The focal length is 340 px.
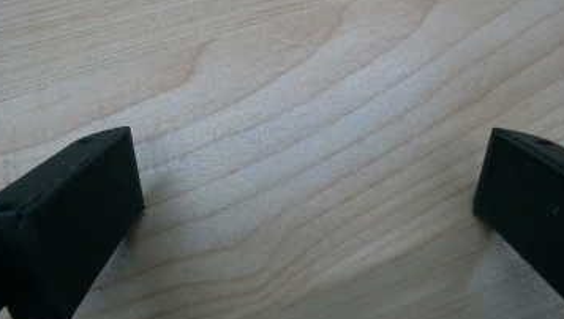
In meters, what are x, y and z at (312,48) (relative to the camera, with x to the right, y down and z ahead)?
(0.010, -0.037, 0.113)

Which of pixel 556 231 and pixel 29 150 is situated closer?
pixel 556 231

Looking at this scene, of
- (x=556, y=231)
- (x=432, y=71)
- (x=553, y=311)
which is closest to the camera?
(x=556, y=231)

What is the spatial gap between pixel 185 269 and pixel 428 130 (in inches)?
3.17

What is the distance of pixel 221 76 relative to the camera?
0.109 metres

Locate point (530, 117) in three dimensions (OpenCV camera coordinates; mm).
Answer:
(78, -13, 105)

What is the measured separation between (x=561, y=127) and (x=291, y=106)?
85mm

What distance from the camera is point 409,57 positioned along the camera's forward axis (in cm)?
11.3

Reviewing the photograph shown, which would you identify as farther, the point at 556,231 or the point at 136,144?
the point at 136,144

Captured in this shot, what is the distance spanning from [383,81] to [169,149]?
0.070m

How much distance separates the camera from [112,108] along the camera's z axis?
4.13 inches

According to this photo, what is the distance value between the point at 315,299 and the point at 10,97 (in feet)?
0.359

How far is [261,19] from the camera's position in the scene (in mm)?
117

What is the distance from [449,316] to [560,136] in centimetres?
6.6

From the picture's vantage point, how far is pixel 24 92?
106 mm

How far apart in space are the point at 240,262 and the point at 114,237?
0.104ft

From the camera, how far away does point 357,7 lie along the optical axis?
12.0 centimetres

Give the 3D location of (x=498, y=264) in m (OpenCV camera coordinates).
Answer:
(0.058, 0.028, 0.091)

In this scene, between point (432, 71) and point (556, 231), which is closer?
point (556, 231)

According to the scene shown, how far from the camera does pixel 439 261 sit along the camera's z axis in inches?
3.57

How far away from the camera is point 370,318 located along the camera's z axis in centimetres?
8.6

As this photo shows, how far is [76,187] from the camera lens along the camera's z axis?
0.062m

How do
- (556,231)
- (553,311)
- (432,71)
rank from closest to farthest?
(556,231), (553,311), (432,71)
